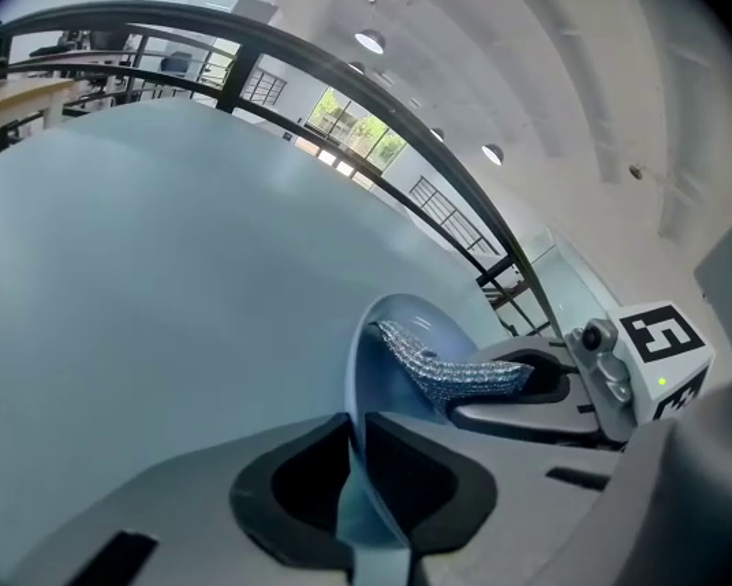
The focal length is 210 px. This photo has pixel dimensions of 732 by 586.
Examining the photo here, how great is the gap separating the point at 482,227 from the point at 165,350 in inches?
227.69

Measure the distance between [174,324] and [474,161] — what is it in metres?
6.99

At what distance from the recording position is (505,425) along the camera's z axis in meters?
0.10

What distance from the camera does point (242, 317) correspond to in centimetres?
12.8

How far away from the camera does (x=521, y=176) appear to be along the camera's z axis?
390.7 cm

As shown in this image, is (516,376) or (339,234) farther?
(339,234)

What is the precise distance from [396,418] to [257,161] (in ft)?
1.30

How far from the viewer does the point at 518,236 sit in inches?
153.62

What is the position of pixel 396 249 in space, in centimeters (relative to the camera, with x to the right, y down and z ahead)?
(6.4, -9.1, 42.1)

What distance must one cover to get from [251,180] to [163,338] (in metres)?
0.24

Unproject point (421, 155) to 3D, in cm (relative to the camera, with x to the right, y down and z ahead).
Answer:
(20.0, -49.3, 65.5)

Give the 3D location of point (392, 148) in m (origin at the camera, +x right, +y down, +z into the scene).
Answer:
(0.939, -4.878, 6.179)

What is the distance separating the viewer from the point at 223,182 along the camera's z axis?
202 millimetres

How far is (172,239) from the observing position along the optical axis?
12.2 centimetres

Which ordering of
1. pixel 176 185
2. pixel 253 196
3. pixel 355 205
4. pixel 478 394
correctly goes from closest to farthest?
pixel 478 394 → pixel 176 185 → pixel 253 196 → pixel 355 205

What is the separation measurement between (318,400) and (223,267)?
0.13m

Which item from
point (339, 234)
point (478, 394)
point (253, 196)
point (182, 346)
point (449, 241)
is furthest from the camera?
point (449, 241)

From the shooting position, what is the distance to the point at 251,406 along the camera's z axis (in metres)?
0.10

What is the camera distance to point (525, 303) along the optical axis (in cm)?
431.3

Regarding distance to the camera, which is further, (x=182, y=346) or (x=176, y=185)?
(x=176, y=185)

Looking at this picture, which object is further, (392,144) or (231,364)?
(392,144)

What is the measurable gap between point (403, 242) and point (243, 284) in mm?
407

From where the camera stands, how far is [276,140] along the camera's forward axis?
0.43 meters
